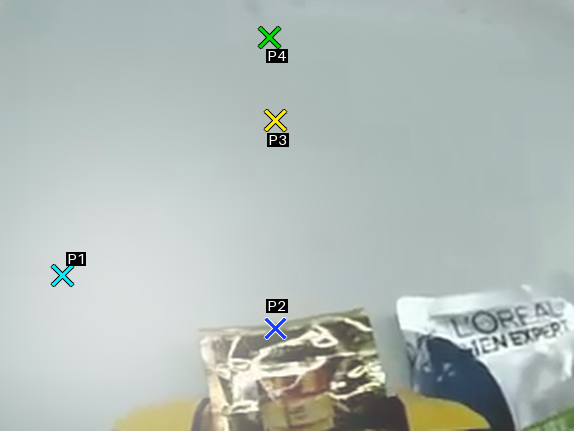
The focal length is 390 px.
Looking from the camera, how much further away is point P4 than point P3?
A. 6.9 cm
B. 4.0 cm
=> A
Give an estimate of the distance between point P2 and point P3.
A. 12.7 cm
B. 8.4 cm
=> A
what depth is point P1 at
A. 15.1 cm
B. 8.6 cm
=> A
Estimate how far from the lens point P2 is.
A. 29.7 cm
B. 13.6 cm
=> B
